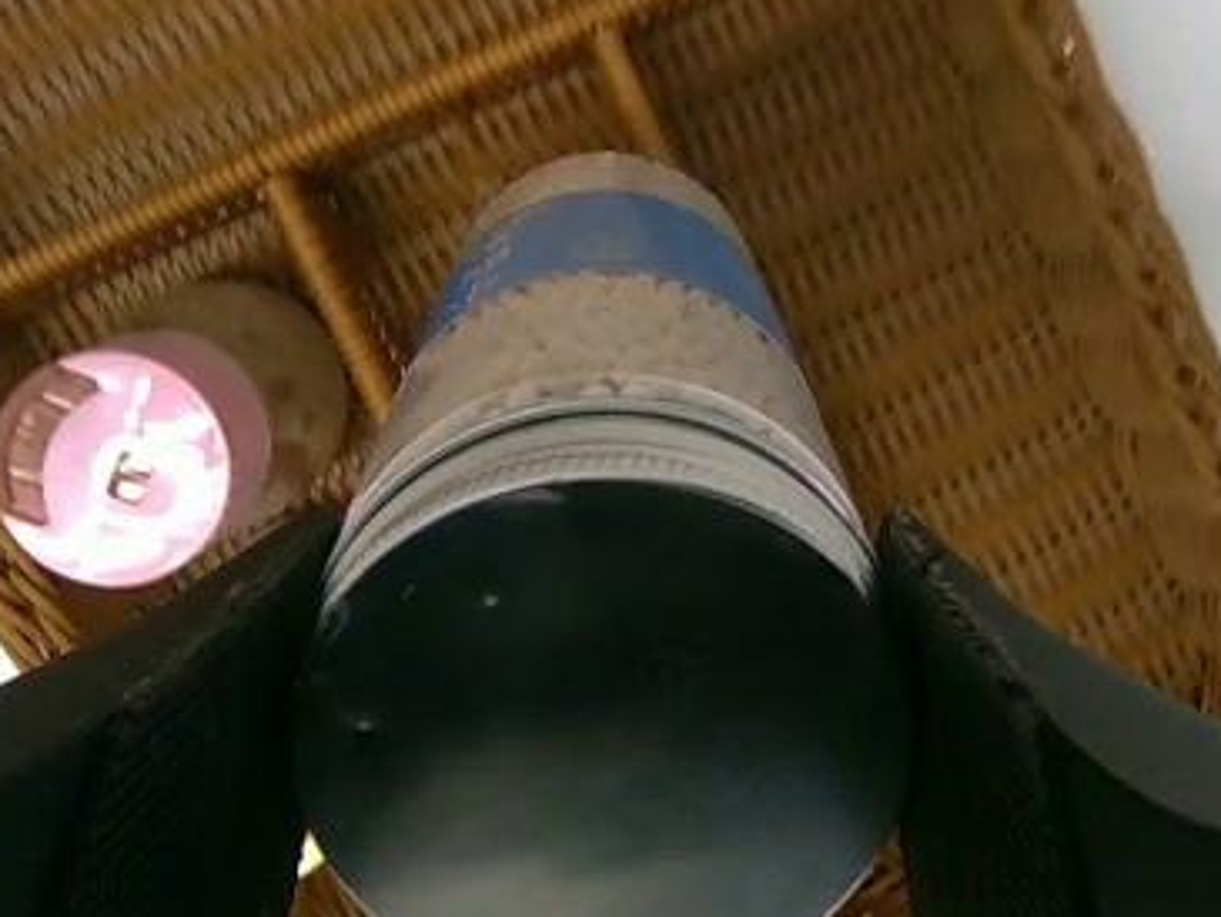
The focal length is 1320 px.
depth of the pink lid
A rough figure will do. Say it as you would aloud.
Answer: Two hundred fifty-four millimetres
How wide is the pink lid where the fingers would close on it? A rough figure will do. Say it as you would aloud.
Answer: Fifty-three millimetres
